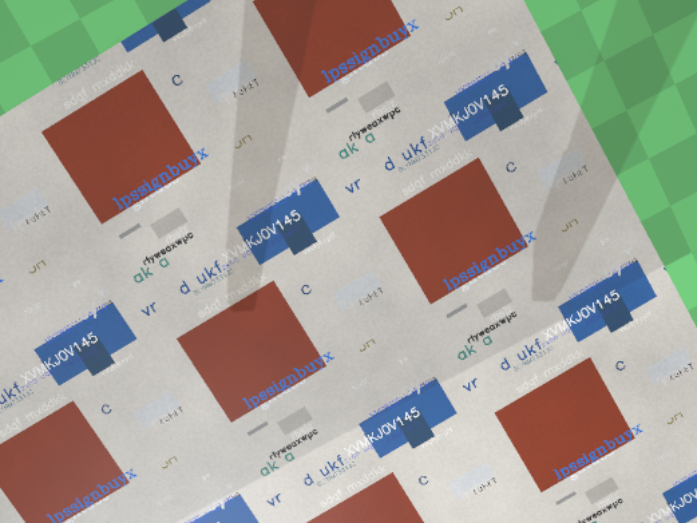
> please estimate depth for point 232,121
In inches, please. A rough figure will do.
about 8 in
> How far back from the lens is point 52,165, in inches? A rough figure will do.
about 8 in
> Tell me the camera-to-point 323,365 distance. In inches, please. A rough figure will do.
about 8 in
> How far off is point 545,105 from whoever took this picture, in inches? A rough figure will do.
about 8 in
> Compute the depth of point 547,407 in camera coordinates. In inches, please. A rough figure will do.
about 8 in
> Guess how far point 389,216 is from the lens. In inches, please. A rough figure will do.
about 8 in
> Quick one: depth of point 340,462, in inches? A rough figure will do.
about 8 in
